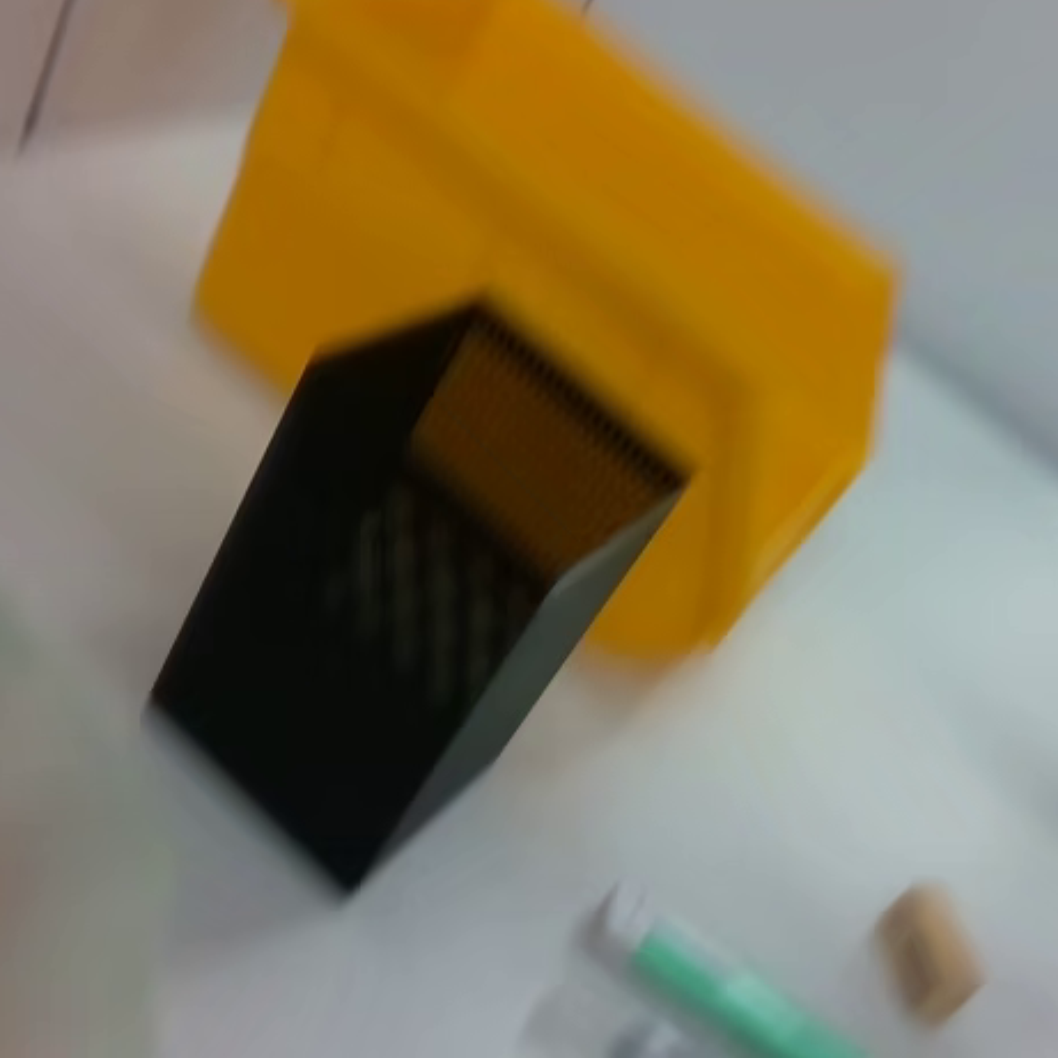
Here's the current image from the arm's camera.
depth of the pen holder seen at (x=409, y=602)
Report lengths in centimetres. Approx. 31.3 cm
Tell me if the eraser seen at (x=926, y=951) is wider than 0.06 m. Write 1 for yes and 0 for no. 0
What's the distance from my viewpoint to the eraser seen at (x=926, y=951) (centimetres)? Approx. 43.2 cm
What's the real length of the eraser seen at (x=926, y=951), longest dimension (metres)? Approx. 0.040 m
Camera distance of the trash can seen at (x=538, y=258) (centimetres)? Approx. 42.2 cm
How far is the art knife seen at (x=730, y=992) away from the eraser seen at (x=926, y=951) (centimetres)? Approx. 6.7 cm
